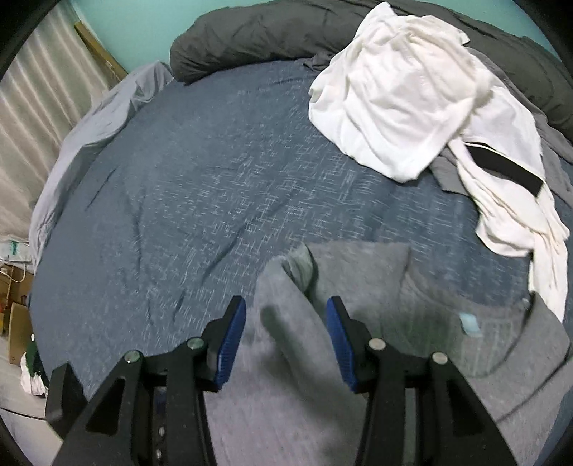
What depth does the camera see the white garment at pixel [404, 96] at?

The camera is 195mm from the white garment at pixel [404, 96].

how far away is the sweatshirt at pixel [447, 344] from the camera in this shot

It's roughly 141mm from the lens.

Work out which of the spot at [249, 266] and the spot at [124, 171] is closer to the camera.

Closer: the spot at [249, 266]

What's the camera depth reading for the spot at [141, 119]?

It's about 589mm away.

